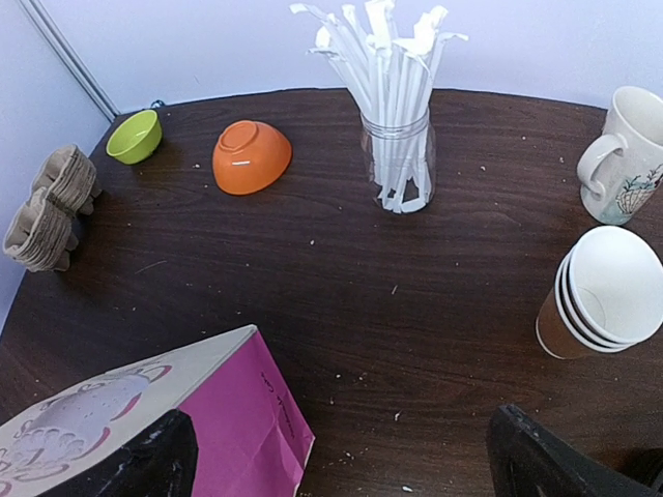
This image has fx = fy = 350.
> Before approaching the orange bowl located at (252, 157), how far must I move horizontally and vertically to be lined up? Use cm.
10.9 cm left, then 2.0 cm up
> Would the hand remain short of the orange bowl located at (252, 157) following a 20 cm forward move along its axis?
yes
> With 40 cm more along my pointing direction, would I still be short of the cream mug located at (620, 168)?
no
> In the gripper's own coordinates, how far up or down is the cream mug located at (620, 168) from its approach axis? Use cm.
5.4 cm up
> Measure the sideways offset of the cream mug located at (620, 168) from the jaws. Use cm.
27.1 cm right
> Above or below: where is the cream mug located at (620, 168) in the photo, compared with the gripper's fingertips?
above
